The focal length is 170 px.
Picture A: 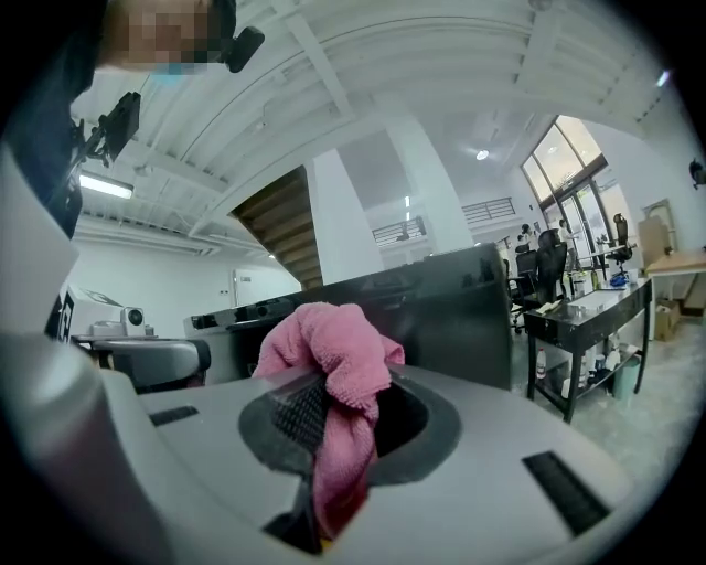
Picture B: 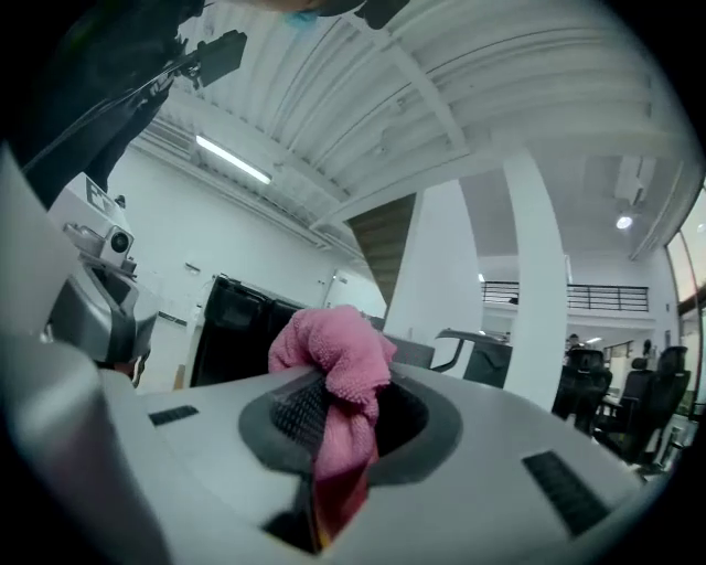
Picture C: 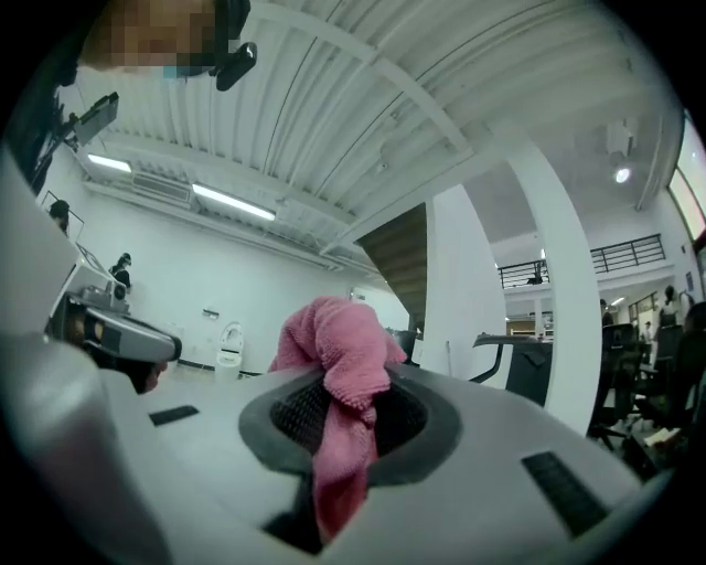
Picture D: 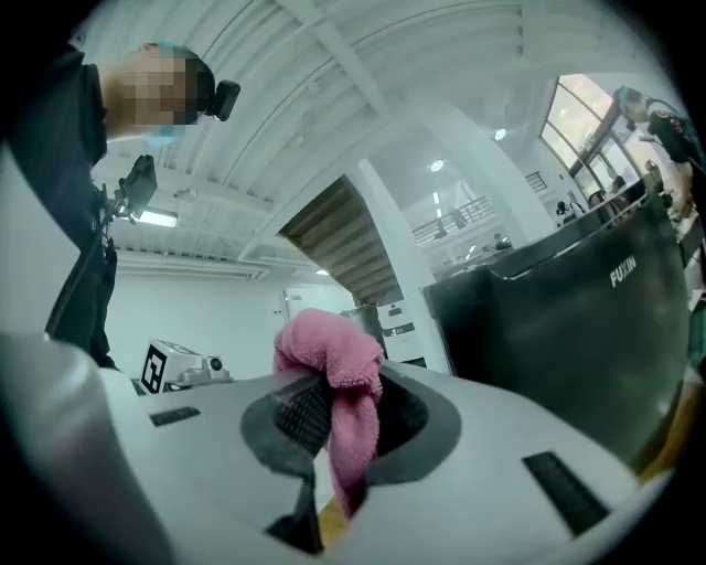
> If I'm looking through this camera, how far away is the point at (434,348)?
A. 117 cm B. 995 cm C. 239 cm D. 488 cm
A
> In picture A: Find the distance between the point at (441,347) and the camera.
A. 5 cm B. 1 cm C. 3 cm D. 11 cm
D
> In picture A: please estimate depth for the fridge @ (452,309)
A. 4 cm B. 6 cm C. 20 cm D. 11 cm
D
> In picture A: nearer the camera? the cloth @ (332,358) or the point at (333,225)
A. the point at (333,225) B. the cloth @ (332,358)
B
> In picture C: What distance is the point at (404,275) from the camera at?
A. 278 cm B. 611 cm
A
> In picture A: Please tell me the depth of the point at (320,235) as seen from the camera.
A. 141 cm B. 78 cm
A
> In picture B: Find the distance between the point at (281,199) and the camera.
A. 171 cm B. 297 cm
B
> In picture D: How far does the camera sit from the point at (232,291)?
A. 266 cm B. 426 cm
A
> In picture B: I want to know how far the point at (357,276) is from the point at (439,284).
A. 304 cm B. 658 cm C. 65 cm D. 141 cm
A
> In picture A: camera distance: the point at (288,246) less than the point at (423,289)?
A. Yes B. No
B
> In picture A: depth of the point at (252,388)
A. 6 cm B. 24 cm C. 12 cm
A
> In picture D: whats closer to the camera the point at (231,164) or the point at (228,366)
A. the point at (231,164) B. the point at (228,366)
A
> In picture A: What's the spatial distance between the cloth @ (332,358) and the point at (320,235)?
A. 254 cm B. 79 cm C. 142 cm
C
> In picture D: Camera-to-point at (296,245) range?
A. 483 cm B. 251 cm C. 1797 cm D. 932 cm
B
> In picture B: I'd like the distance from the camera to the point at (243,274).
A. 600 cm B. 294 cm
B
